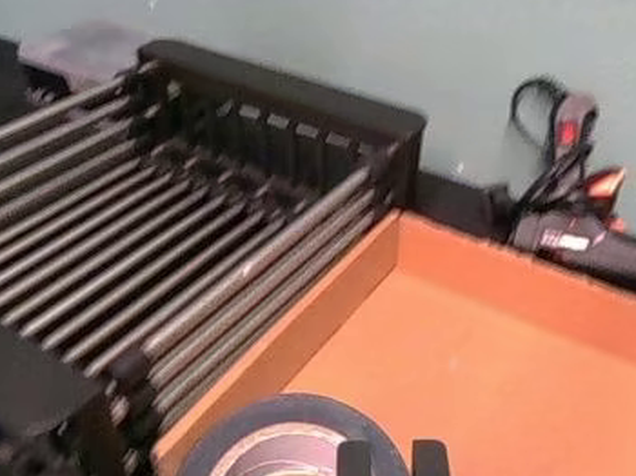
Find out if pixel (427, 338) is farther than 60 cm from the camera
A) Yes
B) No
B) No

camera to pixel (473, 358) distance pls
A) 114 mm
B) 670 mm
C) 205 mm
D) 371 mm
D) 371 mm

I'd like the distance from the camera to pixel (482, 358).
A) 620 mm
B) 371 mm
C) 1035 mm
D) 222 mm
B) 371 mm

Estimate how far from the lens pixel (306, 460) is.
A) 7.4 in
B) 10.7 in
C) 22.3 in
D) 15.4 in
A) 7.4 in

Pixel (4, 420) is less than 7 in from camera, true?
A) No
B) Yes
A) No

